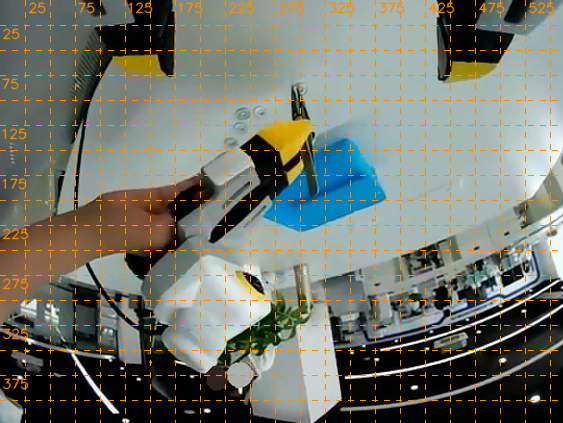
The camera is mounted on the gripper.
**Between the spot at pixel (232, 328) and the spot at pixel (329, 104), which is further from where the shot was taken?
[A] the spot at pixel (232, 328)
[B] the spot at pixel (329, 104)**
[B] the spot at pixel (329, 104)

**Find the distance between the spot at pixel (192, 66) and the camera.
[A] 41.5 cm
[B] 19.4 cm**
[B] 19.4 cm

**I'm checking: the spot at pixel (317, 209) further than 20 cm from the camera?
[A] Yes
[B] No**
[A] Yes

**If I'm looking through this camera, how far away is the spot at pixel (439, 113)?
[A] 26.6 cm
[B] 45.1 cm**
[A] 26.6 cm

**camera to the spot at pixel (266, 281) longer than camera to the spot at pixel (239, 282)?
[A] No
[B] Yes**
[B] Yes

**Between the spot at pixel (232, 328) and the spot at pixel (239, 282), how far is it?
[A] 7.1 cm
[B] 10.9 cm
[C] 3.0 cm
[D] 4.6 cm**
[C] 3.0 cm

